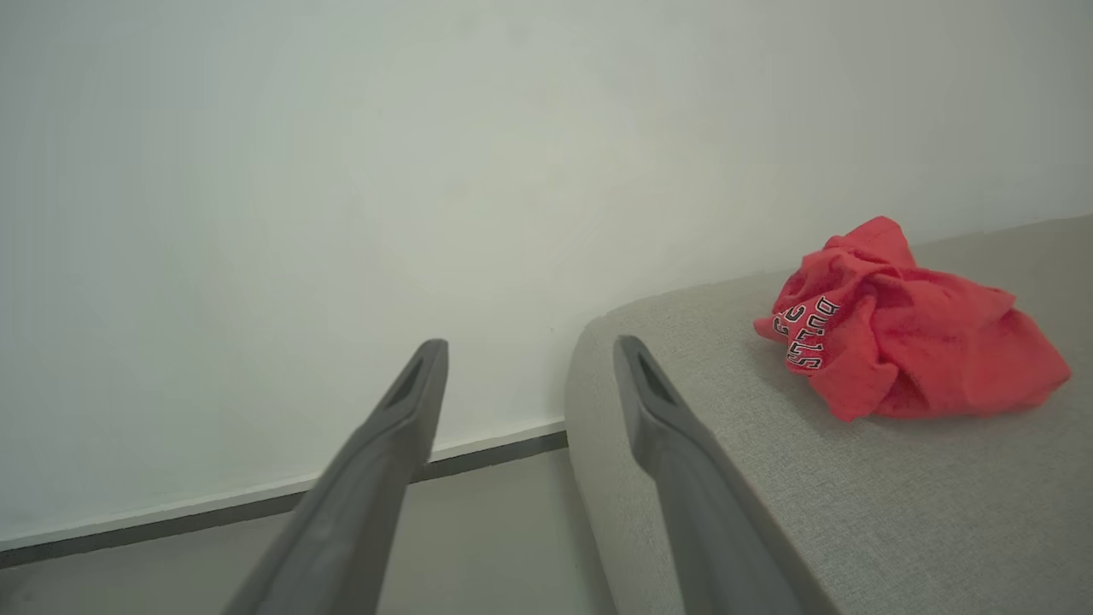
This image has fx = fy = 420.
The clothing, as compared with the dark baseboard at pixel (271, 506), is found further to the right in the image.
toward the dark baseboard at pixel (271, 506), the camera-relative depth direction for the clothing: farther
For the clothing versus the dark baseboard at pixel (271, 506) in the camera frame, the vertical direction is up.
